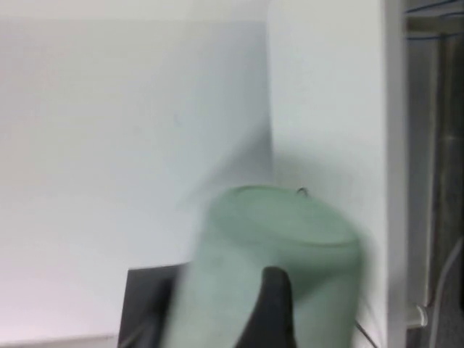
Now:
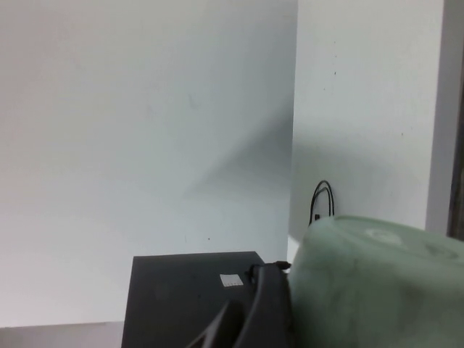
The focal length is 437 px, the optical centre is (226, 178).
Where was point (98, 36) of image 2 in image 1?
[92, 63]
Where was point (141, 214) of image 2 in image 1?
[135, 229]
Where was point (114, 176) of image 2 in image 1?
[109, 193]
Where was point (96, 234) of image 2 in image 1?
[93, 248]
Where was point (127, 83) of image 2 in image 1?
[119, 106]
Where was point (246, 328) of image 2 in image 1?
on the gripper
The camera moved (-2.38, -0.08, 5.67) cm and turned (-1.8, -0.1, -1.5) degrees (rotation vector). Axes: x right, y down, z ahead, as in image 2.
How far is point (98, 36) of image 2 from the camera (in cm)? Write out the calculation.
Same point in image 1: (92, 63)
Lens distortion: small
Without the rotation = (92, 63) rotated by (1.8, 0.1, 1.5) degrees = (95, 45)
Parallax in y = 45 - 36 = 9 px, too small to triangulate
Depth ~ 85.3 cm
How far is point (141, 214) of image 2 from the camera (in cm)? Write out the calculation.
Same point in image 1: (135, 229)
Lens distortion: small
Without the rotation = (135, 229) rotated by (1.8, 0.1, 1.5) degrees = (135, 213)
Parallax in x = 135 - 141 = -6 px, too small to triangulate
Depth ~ 95.3 cm
